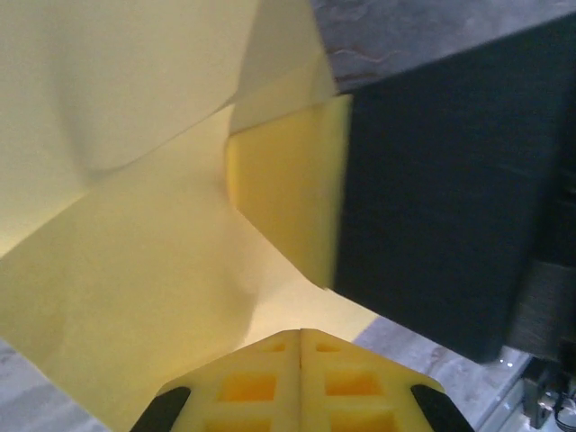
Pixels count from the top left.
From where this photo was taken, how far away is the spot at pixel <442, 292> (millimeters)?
61mm
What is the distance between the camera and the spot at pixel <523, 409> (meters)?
0.277m
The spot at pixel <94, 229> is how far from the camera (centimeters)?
7.7cm
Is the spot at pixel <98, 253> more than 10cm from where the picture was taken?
no
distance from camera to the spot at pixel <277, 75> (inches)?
3.7in
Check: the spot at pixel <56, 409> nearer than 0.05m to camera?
no
